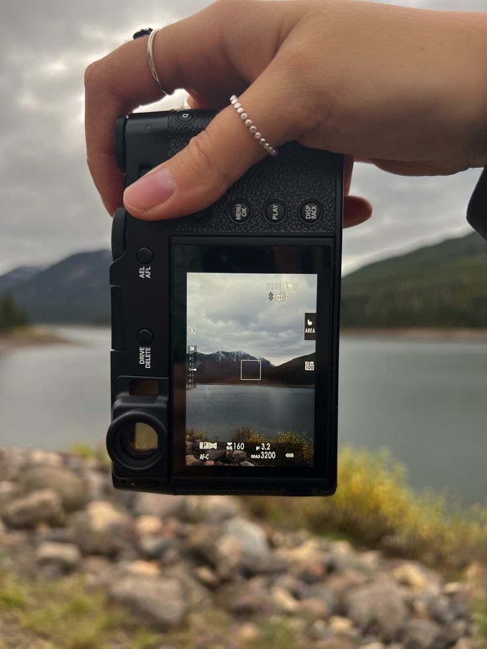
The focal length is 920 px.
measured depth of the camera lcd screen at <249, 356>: 28 cm
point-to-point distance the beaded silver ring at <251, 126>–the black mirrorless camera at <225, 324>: 6 cm
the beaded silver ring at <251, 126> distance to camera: 27 cm
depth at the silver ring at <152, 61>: 29 cm
